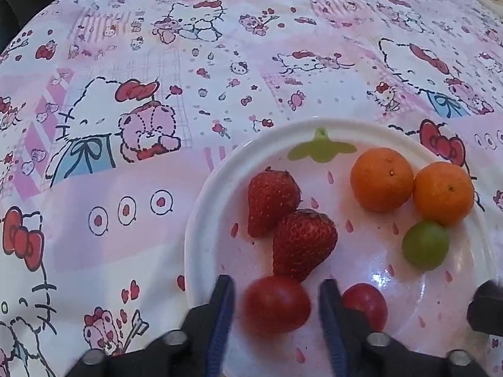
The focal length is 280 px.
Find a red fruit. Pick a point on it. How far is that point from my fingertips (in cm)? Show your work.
Where the fingertips would meet: at (275, 287), depth ≈ 13.1 cm
Red fruit: at (305, 237), depth ≈ 14.6 cm
Forward = object depth - fingertip depth = 14.6 - 13.1 = 1.5 cm
Right of the fingertips ≈ 1.6 cm
Down from the fingertips ≈ -2.3 cm
Total distance = √(forward² + right² + down²) = √(1.5² + 1.6² + (-2.3)²) = 3.2 cm
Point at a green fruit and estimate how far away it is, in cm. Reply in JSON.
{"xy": [427, 240], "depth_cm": 15.4}
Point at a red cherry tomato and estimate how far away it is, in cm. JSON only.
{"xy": [363, 297], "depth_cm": 13.5}
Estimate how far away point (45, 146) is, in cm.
16.1
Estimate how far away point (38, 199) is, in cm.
13.9
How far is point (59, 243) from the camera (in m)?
0.135
